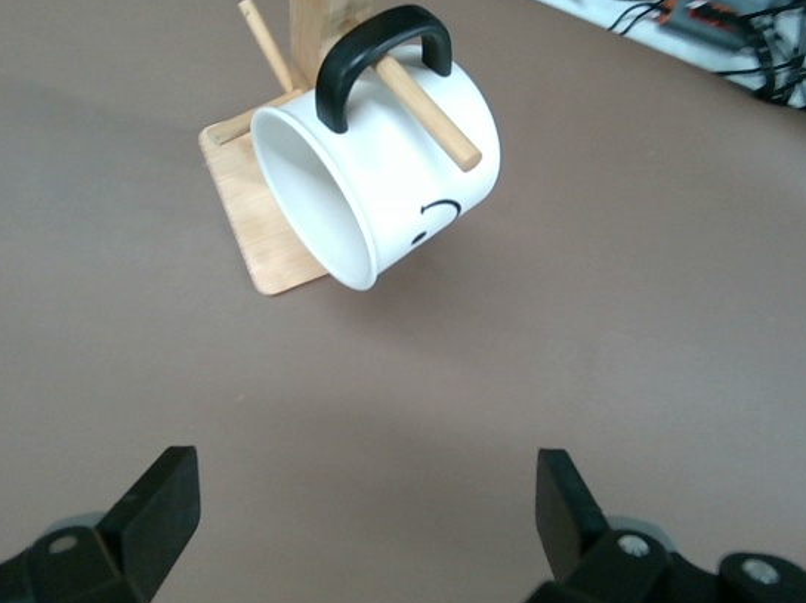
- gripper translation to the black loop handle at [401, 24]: 0 inches to the right / 6 inches up / 3 inches forward
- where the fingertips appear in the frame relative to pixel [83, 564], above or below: above
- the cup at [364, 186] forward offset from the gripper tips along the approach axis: 3 inches
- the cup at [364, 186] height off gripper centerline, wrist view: 3 inches up
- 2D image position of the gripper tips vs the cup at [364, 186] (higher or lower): lower
